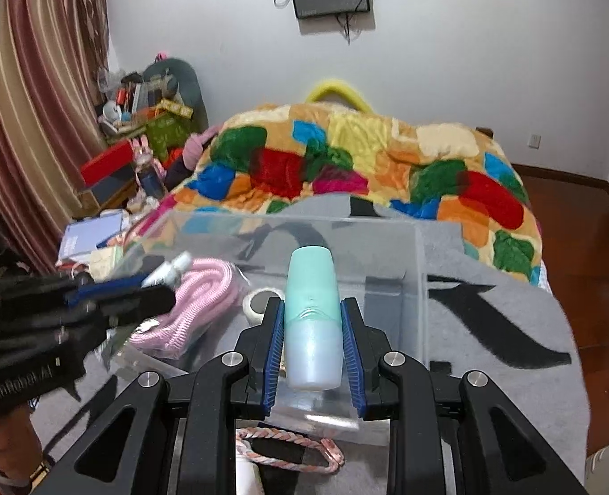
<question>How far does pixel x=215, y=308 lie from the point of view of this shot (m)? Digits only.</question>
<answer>0.227</answer>
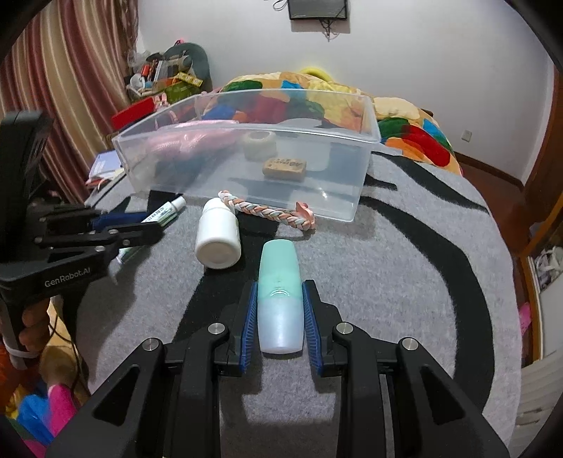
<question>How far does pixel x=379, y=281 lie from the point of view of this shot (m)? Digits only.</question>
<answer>0.125</answer>
